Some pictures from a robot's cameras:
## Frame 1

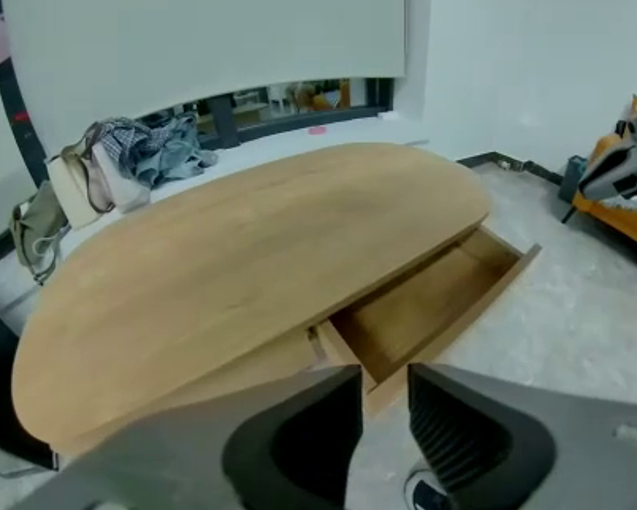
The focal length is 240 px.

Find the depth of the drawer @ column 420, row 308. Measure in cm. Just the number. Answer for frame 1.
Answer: 34.9
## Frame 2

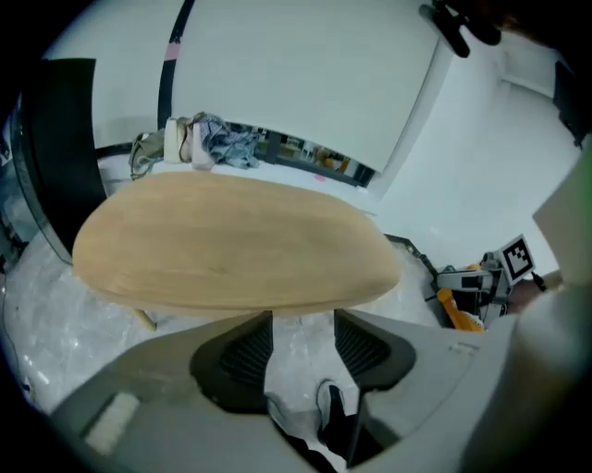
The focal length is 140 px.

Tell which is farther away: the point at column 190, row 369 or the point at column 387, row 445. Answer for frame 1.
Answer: point at column 387, row 445
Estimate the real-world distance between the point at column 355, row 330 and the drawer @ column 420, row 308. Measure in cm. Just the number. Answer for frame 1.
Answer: 10.9
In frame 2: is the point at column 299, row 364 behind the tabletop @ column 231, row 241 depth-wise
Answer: yes
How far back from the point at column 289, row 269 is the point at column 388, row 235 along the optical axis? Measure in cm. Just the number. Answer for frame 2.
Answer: 116.9
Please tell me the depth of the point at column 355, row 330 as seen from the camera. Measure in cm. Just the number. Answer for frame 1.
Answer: 34.5
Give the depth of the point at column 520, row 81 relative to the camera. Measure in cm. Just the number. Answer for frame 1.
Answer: 108.3
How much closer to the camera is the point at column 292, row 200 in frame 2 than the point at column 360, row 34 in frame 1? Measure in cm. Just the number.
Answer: 35.7
